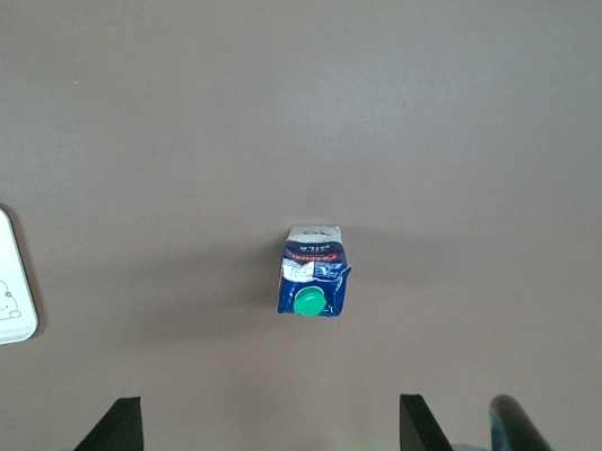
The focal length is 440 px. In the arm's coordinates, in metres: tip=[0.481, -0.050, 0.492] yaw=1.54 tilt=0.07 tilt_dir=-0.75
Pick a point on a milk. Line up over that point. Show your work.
Milk: at (314, 276)
Where the gripper would land: (303, 237)
Gap right in the picture ≈ 0.014 m
Gap up in the picture ≈ -0.026 m
Picture right, in the arm's axes = (cos(yaw), sin(yaw)) = (cos(1.54), sin(1.54)) = (0.031, 1.000)
Picture up, in the arm's axes = (-sin(yaw), cos(yaw)) = (-1.000, 0.031)
Move = gap right × picture right + gap up × picture up = 0.014 × (0.031, 1.000) + (-0.026) × (-1.000, 0.031) = (0.026, 0.013) m
New position = tip + move = (0.481, -0.050) + (0.026, 0.013) = (0.507, -0.037) m
Distance to move = √(0.026² + 0.013²) = 0.029 m
Already lined up (within 0.02 m)? 0.029 ≥ 0.02, so no
